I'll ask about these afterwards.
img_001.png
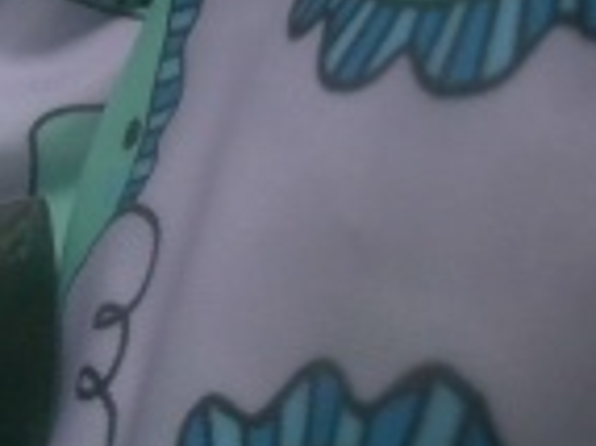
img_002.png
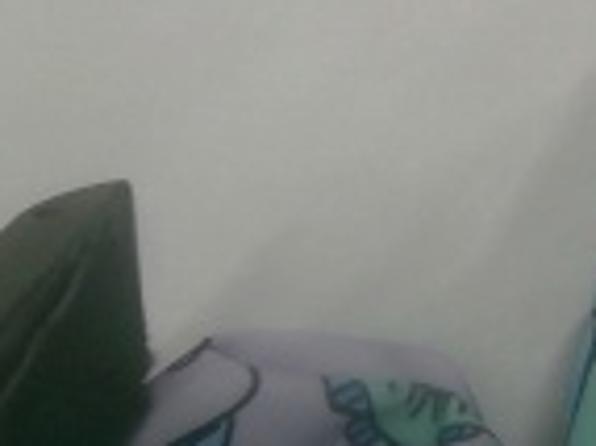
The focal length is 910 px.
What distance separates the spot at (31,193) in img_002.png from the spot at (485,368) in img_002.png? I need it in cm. 6.9cm.
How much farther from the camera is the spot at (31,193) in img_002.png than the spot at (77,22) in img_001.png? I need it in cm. 3.4cm.
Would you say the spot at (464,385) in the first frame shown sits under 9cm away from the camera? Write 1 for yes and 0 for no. 1
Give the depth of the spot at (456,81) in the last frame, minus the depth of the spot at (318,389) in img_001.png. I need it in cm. 9.4cm.
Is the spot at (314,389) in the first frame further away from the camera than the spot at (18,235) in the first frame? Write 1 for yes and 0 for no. 0
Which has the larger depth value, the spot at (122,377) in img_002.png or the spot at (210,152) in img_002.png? The spot at (210,152) in img_002.png.
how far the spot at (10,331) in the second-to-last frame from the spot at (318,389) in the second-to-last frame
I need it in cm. 3.7cm.
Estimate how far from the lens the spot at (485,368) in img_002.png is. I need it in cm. 12.4cm.
